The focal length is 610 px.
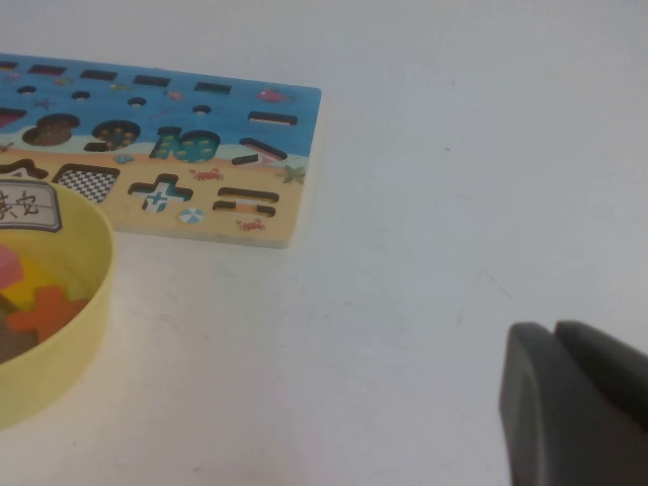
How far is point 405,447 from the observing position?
9.38 inches

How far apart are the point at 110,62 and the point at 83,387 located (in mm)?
305

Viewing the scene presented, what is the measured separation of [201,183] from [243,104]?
0.315ft

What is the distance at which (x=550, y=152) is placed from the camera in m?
0.411

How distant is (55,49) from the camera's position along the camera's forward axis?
486 mm

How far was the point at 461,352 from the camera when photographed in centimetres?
27.6

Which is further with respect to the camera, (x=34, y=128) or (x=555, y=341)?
(x=34, y=128)

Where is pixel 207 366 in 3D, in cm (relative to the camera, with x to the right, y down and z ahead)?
(-4.6, 4.9, 26.0)

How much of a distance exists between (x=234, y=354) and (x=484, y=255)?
0.146m

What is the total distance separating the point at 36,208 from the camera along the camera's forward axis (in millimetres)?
280

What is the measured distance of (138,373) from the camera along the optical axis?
0.256 metres

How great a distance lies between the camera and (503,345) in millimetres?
281

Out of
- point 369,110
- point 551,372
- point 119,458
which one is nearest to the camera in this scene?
point 551,372

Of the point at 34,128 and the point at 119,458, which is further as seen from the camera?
the point at 34,128

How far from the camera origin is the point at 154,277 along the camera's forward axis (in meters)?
0.299

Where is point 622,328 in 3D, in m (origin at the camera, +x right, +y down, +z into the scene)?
(0.146, 0.038, 0.294)

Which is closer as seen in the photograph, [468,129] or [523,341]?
[523,341]

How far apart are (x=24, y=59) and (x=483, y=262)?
365mm

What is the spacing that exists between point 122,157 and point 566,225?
262 mm

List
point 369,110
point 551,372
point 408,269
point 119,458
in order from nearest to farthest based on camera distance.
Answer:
1. point 551,372
2. point 119,458
3. point 408,269
4. point 369,110

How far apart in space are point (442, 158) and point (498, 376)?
0.172 m

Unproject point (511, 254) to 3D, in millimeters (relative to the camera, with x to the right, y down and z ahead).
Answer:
(105, 3, 329)

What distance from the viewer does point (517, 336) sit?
11.1 centimetres
